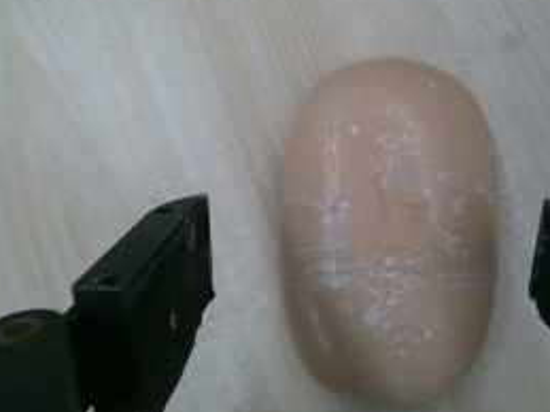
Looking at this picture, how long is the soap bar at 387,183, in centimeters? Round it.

Approximately 9 cm

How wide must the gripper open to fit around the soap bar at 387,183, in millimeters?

Approximately 56 mm

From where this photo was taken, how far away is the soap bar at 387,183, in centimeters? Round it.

Approximately 12 cm

